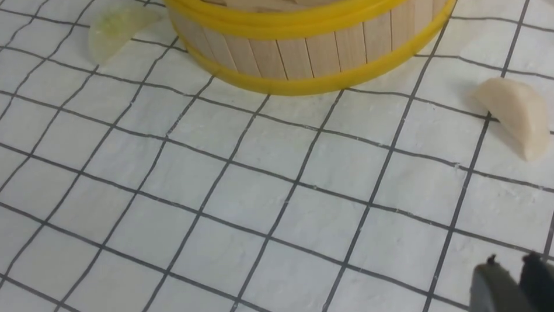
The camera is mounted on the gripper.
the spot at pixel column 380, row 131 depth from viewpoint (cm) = 33.6
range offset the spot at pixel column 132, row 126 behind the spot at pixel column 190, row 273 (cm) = 7.5
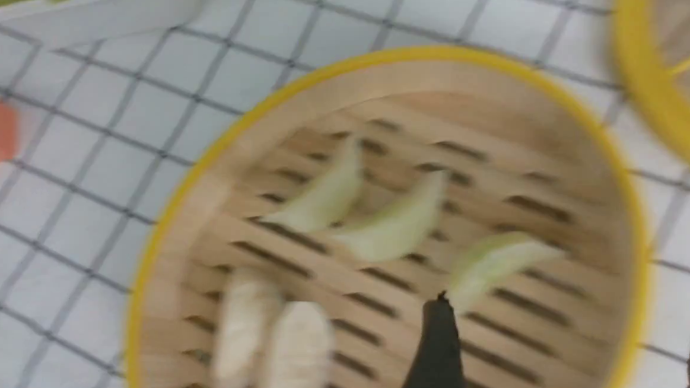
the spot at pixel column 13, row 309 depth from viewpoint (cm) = 34.2
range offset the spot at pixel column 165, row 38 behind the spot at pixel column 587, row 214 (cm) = 13.8
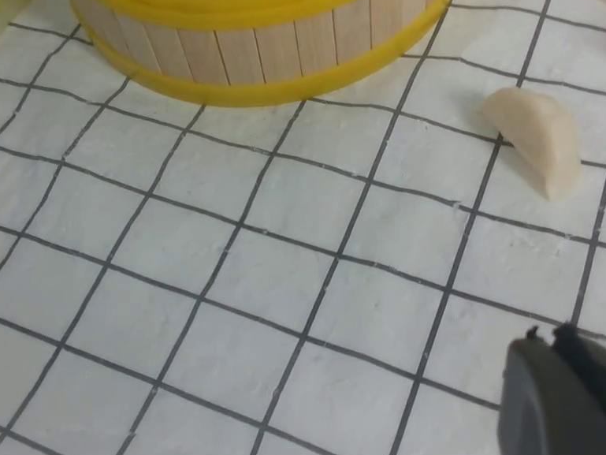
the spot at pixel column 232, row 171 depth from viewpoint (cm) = 34.3
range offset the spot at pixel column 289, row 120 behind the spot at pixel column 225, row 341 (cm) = 5.7
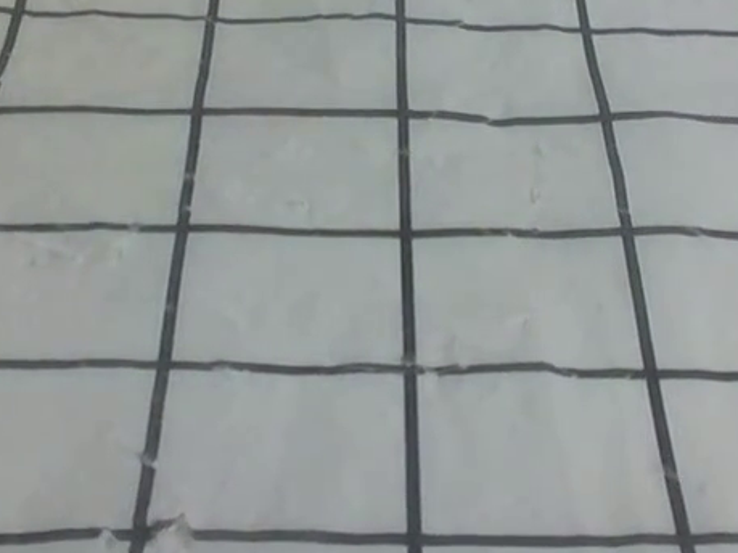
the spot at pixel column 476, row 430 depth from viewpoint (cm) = 27.7
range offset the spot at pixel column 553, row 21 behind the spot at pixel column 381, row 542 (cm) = 12.1
